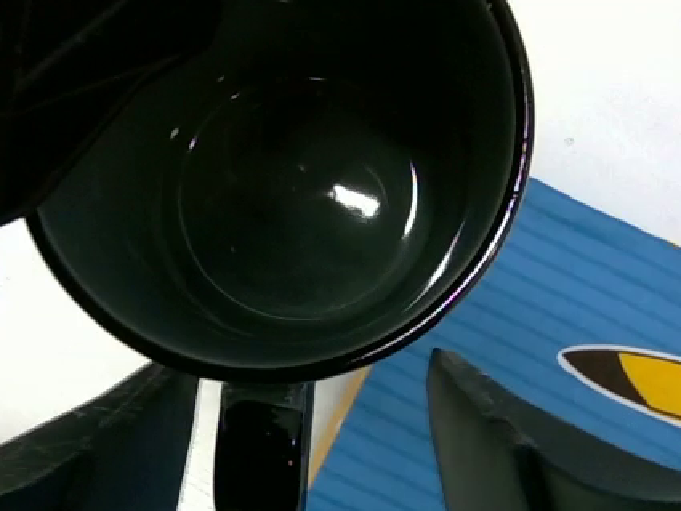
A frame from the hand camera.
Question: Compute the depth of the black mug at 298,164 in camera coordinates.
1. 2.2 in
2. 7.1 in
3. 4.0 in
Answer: 2

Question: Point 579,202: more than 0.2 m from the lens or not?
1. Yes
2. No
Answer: 1

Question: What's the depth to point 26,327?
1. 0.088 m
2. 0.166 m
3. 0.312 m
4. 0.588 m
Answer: 3

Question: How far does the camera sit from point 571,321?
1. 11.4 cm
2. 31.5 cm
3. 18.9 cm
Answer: 2

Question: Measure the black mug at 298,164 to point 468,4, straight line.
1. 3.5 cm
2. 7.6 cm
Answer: 2

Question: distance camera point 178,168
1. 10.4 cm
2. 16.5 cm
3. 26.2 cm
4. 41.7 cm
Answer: 2

